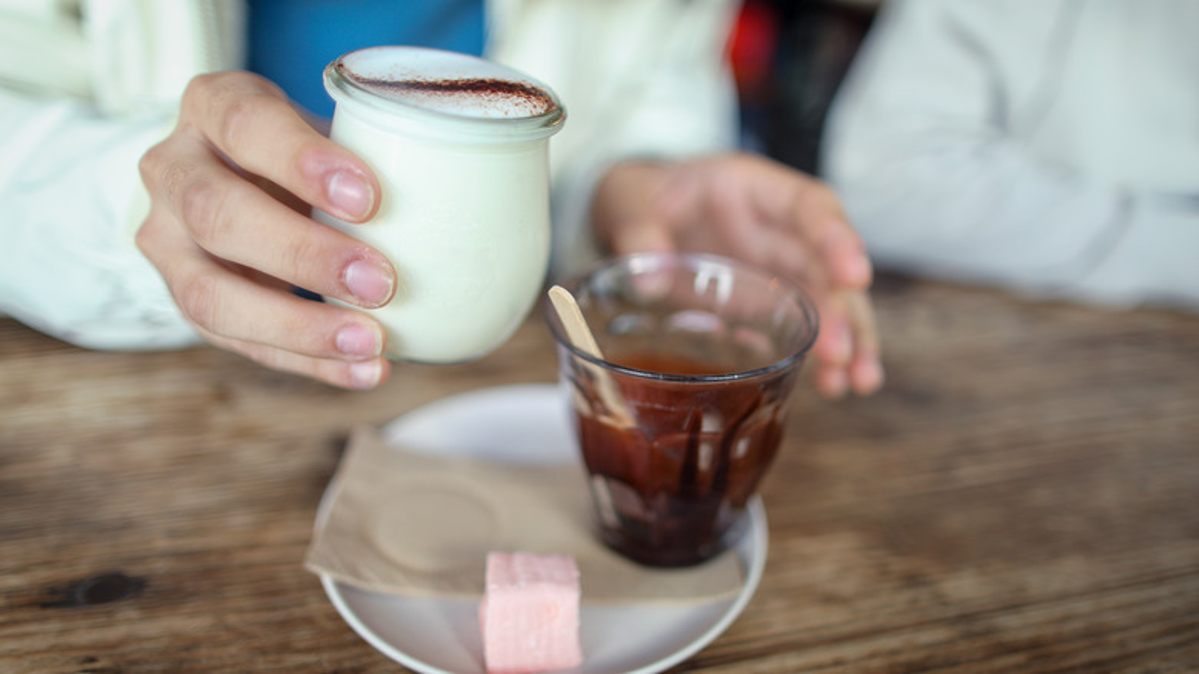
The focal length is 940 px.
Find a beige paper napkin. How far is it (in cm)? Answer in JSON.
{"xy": [477, 520], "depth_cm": 31.5}
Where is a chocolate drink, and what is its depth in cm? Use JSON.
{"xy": [680, 456], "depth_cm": 28.7}
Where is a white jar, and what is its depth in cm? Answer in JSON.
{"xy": [451, 191], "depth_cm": 25.0}
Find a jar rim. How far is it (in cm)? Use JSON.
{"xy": [445, 93], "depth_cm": 24.9}
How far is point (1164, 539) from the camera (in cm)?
33.8
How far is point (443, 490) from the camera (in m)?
0.33
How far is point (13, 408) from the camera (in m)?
0.35
